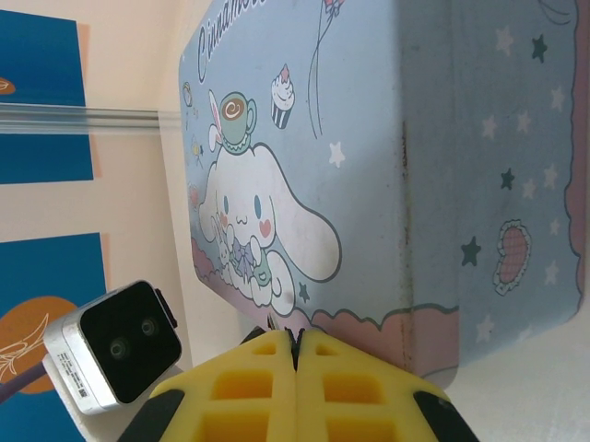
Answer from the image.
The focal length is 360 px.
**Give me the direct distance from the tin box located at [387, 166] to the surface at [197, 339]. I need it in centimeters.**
About 59.5 cm

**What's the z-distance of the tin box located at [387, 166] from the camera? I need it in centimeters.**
About 7.0 cm

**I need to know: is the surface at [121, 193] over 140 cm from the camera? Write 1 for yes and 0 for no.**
0

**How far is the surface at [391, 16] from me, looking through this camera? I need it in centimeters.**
About 6.5 cm

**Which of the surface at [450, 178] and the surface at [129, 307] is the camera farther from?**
The surface at [129, 307]

